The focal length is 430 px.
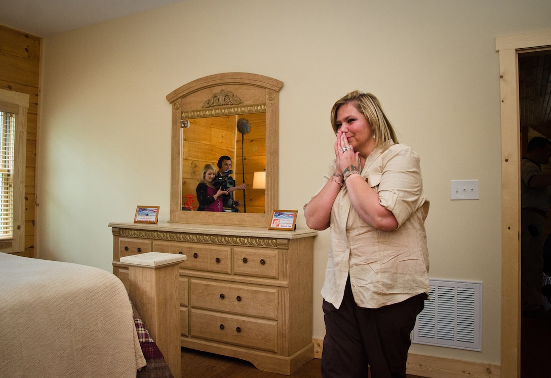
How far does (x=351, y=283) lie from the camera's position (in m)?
1.37

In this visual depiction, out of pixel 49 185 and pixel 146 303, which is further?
pixel 49 185

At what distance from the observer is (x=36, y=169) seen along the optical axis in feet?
14.5

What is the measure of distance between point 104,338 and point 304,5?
2551 millimetres

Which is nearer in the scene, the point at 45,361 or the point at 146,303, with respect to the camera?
the point at 45,361

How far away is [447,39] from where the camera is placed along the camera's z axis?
2.63 metres

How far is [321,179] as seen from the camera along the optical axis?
9.75 ft

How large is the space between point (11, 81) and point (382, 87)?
356cm

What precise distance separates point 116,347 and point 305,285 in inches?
59.4

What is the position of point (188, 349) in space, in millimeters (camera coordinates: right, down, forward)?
(-618, 1133, 3025)

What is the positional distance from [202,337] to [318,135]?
1.60m

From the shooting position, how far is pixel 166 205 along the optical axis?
11.8 feet

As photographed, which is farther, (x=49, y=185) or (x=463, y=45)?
(x=49, y=185)

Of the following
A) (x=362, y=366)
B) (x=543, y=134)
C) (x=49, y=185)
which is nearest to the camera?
(x=362, y=366)

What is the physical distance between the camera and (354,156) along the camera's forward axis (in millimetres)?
1473

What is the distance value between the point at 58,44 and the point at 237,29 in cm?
218

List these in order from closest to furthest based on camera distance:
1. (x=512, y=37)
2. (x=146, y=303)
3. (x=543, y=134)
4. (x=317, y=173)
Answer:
(x=146, y=303) < (x=512, y=37) < (x=317, y=173) < (x=543, y=134)

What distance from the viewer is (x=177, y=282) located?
179 centimetres

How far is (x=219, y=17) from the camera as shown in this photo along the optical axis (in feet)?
11.3

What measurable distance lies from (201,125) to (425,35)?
176cm

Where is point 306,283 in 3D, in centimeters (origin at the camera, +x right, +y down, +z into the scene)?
(21, 63, 285)

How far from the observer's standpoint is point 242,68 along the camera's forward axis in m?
3.29

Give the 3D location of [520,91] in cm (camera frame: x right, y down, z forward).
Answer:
(256, -102, 446)
